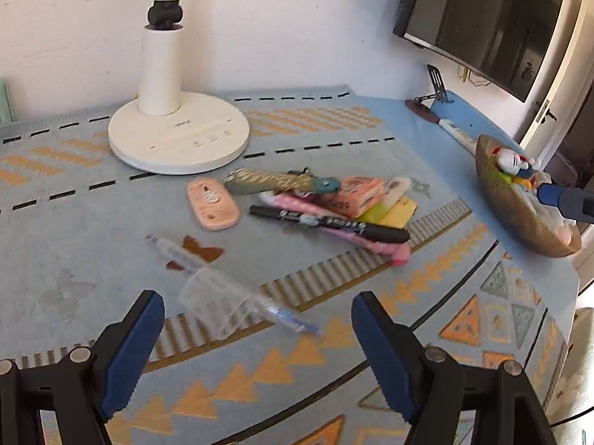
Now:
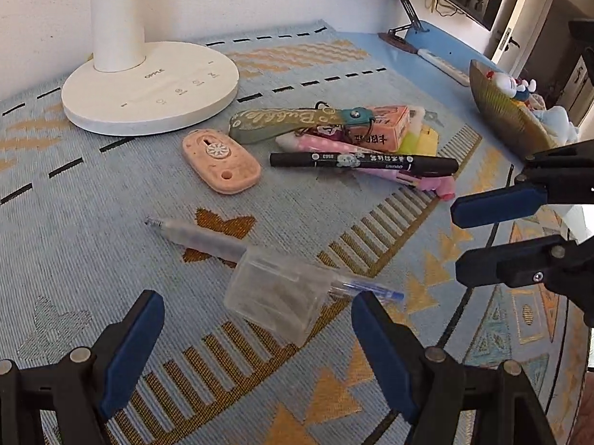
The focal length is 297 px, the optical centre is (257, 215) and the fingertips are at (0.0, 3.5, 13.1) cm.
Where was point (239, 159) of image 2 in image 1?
[224, 206]
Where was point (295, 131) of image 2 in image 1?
[275, 190]
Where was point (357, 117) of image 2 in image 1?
[326, 185]
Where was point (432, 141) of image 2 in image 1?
[406, 211]
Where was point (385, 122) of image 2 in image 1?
[353, 191]
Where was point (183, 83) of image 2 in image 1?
[202, 137]
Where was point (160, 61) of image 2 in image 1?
[190, 113]
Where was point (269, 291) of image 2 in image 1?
[216, 301]
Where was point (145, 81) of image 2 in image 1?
[174, 129]
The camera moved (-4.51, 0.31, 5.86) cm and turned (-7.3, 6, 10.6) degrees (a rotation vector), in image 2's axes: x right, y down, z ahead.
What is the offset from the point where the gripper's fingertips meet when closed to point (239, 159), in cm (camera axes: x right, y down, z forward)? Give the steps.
Same point in image 1: (224, 206)
Lens distortion: small
Without the rotation = (224, 206) rotated by (7.3, -6, -10.6) degrees = (187, 177)
Parallax in x = 187 - 239 = -52 px
Pixels from centre = 187 - 257 = -70 px
Depth = (focal length * move right - pixels from centre * move ahead) / parallax = (297 * (-4.51) - (-70) * 5.86) / (-52) = (-1339.47 - (-410.2)) / (-52) = -929.27 / (-52) = 17.9 cm
Right of the camera = (x - centre x) * depth / focal length = (239 - 257) * 17.9 / 297 = -1.1 cm
Down from the camera = (y - centre y) * depth / focal length = (159 - 215) * 17.9 / 297 = -3.4 cm
From the fingertips = (right, down, depth) - fingertips = (-1.1, -3.4, 17.9) - (0.0, 3.5, 13.1) = (-1.1, -6.9, 4.8) cm
Is that point where the fingertips would close? no
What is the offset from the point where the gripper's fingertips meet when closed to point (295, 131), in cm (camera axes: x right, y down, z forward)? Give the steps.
Same point in image 1: (275, 190)
Lens distortion: small
Without the rotation = (275, 190) rotated by (7.3, -6, -10.6) degrees = (235, 151)
Parallax in x = 235 - 295 = -60 px
Pixels from centre = 235 - 257 = -22 px
Depth = (focal length * move right - pixels from centre * move ahead) / parallax = (297 * (-4.51) - (-22) * 5.86) / (-60) = (-1339.47 - (-128.92)) / (-60) = -1210.55 / (-60) = 20.2 cm
Right of the camera: about 2.7 cm
Down from the camera: about -5.9 cm
From the fingertips = (right, down, depth) - fingertips = (2.7, -5.9, 20.2) - (0.0, 3.5, 13.1) = (2.7, -9.4, 7.1) cm
Is that point where the fingertips would close? no
